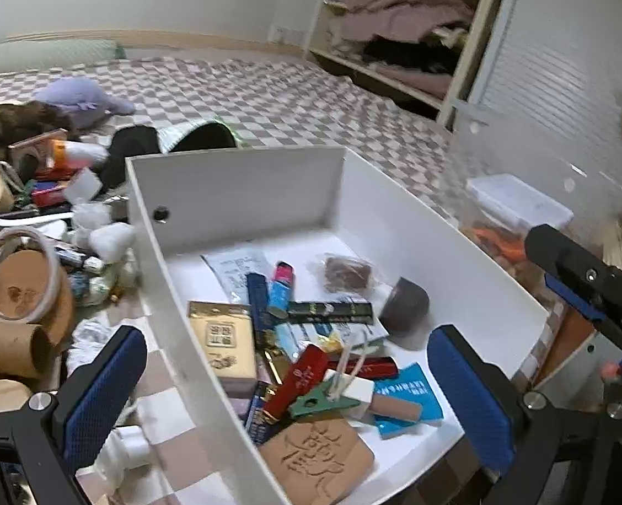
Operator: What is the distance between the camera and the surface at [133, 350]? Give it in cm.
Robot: 9.3
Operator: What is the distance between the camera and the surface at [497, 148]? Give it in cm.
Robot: 48.2
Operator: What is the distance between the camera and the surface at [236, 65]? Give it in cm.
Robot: 107.6
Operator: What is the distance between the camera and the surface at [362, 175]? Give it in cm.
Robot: 38.9
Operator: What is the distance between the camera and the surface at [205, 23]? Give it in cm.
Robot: 108.5
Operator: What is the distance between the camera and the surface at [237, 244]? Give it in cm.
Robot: 37.9
